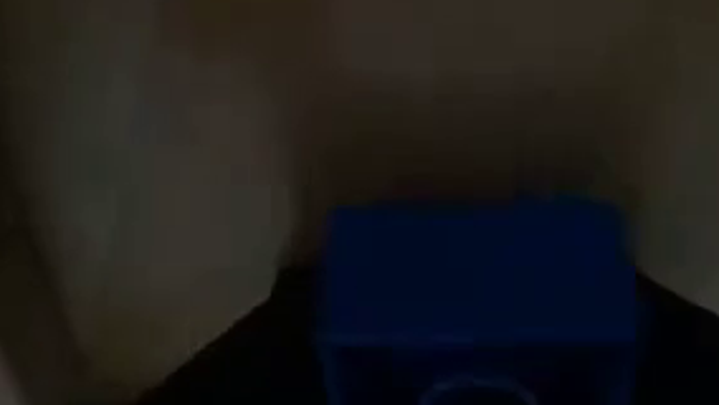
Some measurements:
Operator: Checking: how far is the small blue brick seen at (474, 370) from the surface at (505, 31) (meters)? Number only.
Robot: 0.036
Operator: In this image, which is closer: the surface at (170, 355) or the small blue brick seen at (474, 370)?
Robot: small blue brick seen at (474, 370)
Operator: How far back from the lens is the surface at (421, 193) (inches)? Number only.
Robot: 3.9
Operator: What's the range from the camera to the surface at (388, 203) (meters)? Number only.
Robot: 0.099
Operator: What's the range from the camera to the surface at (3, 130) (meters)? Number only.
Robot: 0.095
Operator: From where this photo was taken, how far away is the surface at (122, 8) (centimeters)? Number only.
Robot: 8.4
